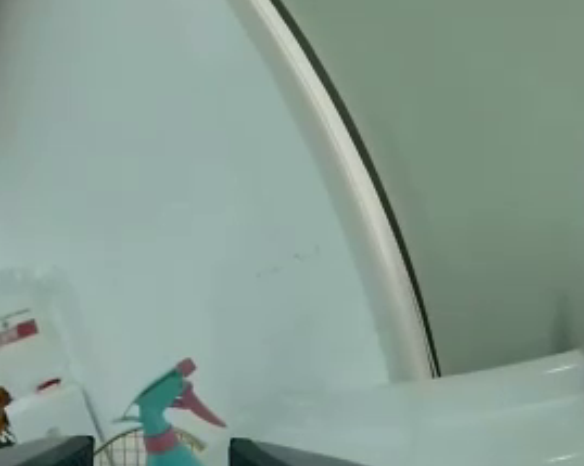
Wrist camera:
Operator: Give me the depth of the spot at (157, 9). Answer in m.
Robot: The spot at (157, 9) sits about 0.551 m away.
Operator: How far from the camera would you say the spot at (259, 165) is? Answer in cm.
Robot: Depth: 49.2 cm.
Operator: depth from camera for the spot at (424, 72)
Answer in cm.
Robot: Around 52.9 cm.
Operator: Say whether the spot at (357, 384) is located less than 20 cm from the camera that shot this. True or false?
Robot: false
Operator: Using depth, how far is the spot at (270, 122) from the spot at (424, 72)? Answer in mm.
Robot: They're about 264 mm apart.
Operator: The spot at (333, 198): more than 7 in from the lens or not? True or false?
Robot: true
